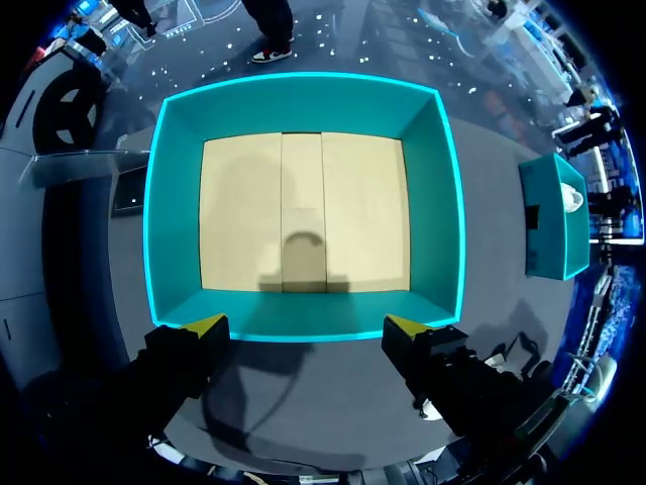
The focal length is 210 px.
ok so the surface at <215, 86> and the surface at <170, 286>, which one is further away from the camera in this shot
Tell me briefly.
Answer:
Probably the surface at <170, 286>.
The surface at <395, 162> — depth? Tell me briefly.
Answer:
Estimated at 13.1 inches.
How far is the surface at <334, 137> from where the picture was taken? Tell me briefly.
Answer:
It's roughly 12.8 inches from the lens.
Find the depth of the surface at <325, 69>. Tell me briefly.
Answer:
It's 13.0 inches away.
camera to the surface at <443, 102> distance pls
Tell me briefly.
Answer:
It's about 13.4 inches away.
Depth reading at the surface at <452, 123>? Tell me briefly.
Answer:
Somewhere near 13.5 inches.
